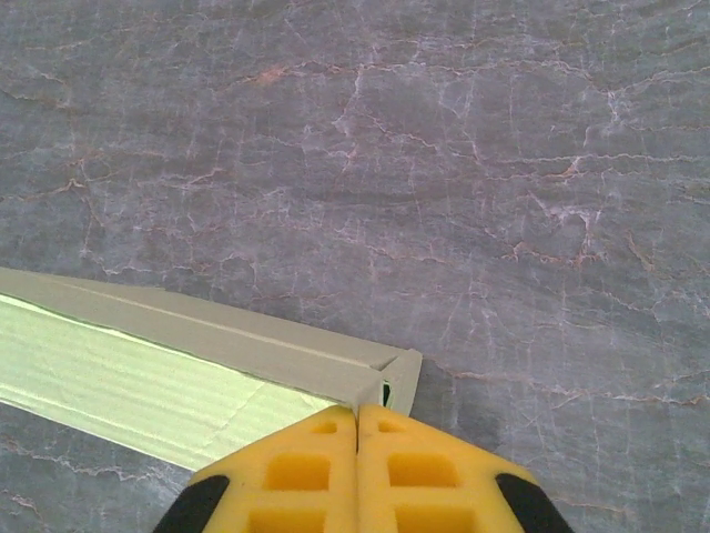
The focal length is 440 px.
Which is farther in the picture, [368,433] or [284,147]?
[284,147]

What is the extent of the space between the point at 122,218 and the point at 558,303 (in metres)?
0.264

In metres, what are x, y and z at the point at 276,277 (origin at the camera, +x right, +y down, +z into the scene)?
(-0.047, 0.008, 0.247)

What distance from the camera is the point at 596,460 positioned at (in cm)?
19.5

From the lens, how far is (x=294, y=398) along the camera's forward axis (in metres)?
0.120

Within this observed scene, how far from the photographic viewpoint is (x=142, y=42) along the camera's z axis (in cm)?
31.4

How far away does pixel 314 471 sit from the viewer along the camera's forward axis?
7.2cm

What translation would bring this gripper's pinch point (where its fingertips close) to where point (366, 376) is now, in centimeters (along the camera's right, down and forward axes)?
(0.2, -0.4, 2.7)

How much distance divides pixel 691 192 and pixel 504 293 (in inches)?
4.21

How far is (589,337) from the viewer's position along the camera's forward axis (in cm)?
20.9

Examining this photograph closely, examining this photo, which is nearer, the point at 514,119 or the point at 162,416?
the point at 162,416

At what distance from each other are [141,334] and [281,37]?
236 millimetres

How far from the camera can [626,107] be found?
23.5 centimetres

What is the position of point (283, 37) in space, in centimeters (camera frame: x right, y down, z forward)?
(-5.1, -15.2, 29.1)

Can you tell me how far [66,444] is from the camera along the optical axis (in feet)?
0.800

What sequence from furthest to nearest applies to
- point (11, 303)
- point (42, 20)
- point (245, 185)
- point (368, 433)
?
point (42, 20) → point (245, 185) → point (11, 303) → point (368, 433)

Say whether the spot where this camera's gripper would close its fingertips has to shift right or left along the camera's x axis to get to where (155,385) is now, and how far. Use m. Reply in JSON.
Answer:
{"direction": "left", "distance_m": 0.062}

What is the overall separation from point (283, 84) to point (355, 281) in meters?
0.141

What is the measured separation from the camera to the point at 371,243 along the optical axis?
24.1 cm

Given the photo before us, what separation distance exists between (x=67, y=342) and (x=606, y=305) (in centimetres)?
22.7

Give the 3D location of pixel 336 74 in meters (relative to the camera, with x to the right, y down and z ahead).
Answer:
(-0.015, -0.120, 0.275)

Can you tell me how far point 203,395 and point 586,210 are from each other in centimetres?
20.2

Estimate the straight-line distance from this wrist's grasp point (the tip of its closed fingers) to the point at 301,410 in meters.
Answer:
0.031

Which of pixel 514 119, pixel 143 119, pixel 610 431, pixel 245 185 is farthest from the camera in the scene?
pixel 143 119

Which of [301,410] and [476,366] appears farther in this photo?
[476,366]

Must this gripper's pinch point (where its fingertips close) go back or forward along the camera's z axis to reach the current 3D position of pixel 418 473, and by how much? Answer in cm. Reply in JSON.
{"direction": "back", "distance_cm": 2.1}

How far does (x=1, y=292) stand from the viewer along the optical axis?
14.7 centimetres
